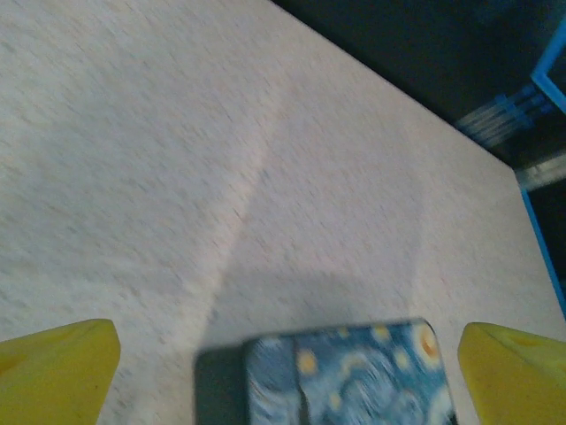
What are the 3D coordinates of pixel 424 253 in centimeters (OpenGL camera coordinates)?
(18.4, -5.4, -44.4)

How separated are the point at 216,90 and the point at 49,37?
0.447 ft

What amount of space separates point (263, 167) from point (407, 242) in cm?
21.4

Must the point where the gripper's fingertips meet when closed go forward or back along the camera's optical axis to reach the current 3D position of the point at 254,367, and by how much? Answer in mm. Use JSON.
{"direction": "forward", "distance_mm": 80}

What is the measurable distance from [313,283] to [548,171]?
0.757m

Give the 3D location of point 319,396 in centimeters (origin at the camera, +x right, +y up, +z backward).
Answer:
(2.0, -10.2, -18.9)

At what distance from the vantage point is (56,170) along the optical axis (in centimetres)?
22.4

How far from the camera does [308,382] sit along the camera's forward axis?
18.8 centimetres

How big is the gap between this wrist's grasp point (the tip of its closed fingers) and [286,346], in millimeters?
103

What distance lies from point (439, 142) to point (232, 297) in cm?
49.6

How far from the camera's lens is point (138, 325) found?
0.716 feet

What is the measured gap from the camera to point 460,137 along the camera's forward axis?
672 mm

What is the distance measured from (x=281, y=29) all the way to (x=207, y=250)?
32.2cm

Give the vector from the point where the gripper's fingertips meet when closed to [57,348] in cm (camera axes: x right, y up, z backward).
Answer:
(-4.9, 0.5, 2.1)

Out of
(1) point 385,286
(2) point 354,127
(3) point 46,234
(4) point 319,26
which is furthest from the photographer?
(4) point 319,26

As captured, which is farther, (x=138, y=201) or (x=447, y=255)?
(x=447, y=255)

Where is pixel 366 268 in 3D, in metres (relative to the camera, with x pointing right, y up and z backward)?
(0.089, -0.060, -0.366)

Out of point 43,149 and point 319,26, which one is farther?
point 319,26

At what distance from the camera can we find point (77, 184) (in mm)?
228

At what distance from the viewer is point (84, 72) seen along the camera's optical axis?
26.1 cm

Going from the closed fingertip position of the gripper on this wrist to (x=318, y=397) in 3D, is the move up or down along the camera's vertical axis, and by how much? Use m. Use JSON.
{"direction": "down", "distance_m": 0.068}

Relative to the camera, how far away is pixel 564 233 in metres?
0.740

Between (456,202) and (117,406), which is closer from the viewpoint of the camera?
(117,406)

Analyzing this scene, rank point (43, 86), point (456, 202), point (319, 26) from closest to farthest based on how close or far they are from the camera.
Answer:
point (43, 86) < point (319, 26) < point (456, 202)

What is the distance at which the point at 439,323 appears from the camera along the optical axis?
1.336 feet

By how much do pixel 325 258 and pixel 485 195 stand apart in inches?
18.06

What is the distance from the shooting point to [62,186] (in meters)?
0.222
